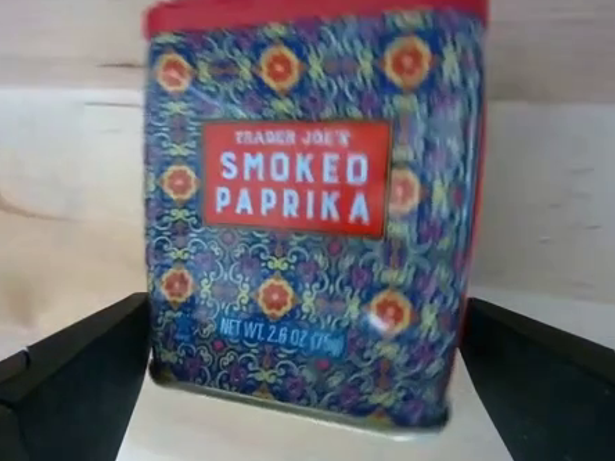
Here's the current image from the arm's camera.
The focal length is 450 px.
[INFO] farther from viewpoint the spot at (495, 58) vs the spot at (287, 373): spot at (495, 58)
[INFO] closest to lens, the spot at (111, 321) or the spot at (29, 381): spot at (29, 381)
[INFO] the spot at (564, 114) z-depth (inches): 4.4
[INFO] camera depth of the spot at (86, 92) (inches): 5.7
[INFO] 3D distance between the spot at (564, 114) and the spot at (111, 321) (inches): 4.4
